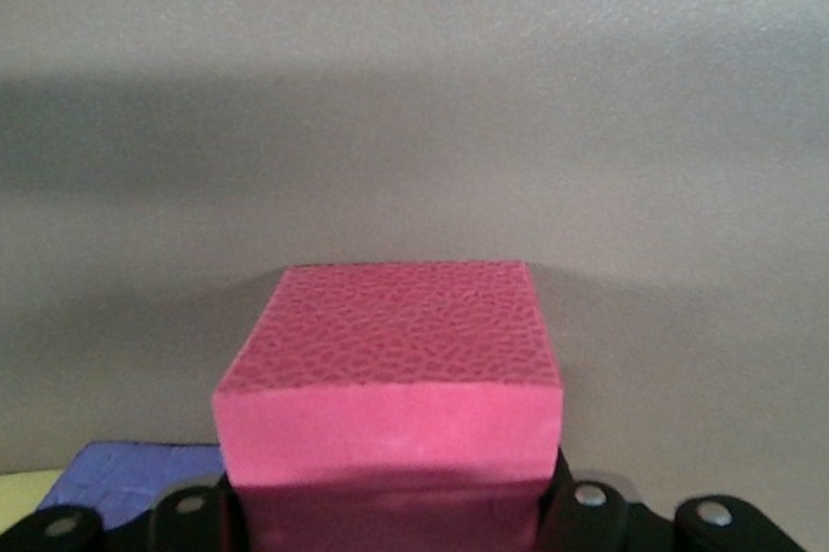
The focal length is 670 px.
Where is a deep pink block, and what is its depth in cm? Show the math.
Pixel: (387, 404)
Edges: (218, 430), (560, 430)
Apparent span = 560 − 218 = 342 px
True span ≈ 5.5 cm
Distance from the camera = focal length × true span ÷ apparent span = 670 × 5.5 ÷ 342 = 10.8 cm
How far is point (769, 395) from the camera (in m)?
0.177
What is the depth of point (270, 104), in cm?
16.0
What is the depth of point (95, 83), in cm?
16.0
